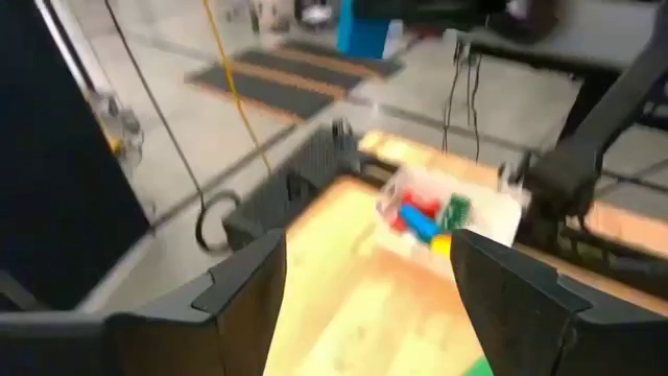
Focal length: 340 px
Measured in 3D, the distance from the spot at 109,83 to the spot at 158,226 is 194 cm.
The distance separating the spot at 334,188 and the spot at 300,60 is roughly 309 cm.
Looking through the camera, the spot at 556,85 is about 290 cm away.
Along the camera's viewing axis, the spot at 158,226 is 176 cm out.
